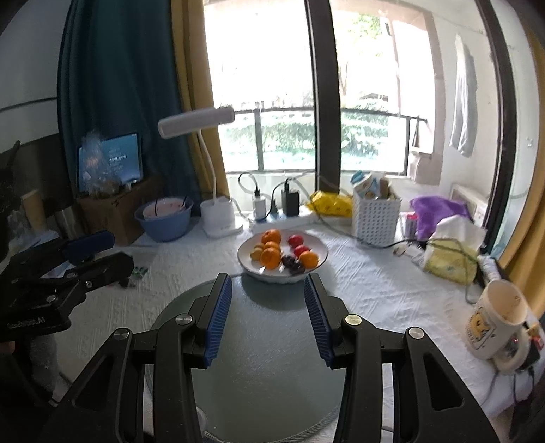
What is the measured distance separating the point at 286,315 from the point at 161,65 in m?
0.645

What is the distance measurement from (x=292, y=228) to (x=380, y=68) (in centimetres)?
226.4

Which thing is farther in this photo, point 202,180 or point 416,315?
point 202,180

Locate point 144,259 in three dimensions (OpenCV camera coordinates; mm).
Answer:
(-307, 92, 450)

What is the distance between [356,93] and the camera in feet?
6.097

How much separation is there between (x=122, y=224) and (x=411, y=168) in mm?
2340

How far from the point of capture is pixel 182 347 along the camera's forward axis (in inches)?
2.45

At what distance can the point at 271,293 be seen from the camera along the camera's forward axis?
357 millimetres

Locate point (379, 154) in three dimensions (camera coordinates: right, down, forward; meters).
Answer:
(1.134, -0.707, 2.017)

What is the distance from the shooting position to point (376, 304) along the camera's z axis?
30.9 centimetres

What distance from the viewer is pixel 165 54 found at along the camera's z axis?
0.379m

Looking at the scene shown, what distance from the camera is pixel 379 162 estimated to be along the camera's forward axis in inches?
80.95

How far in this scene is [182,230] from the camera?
1.762 ft

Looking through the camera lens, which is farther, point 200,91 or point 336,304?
point 200,91

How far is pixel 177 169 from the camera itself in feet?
1.966

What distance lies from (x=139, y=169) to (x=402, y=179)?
2217mm

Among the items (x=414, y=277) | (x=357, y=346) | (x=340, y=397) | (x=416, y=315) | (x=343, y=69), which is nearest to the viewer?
(x=357, y=346)
